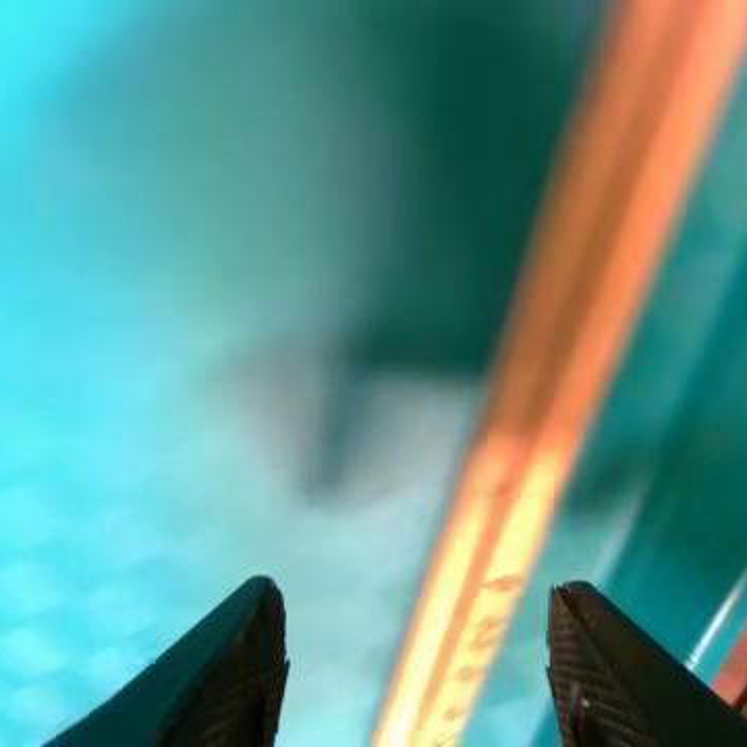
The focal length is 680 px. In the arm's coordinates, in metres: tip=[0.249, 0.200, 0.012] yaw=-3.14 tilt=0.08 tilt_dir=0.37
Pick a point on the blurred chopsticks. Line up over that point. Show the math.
Blurred chopsticks: pixel (588, 353)
Spot straight below the gripper: (423, 525)
Error right in the image: about 0.024 m
Error up in the image: about 0.033 m
Image right, in the arm's axes = (cos(yaw), sin(yaw)) = (cos(-3.14), sin(-3.14)) = (-1.000, -0.002)
Image up, in the arm's axes = (-sin(yaw), cos(yaw)) = (0.002, -1.000)
Move = error right * image right + error up * image up = 0.024 * (-1.000, -0.002) + 0.033 * (0.002, -1.000) = (-0.024, -0.033) m
New position = tip + move = (0.249, 0.200) + (-0.024, -0.033) = (0.225, 0.167) m
Distance to move = sqrt((-0.024)^2 + (-0.033)^2) = 0.041 m
Lined up before moving (within 0.02 m)? 0.041 >= 0.02, so no
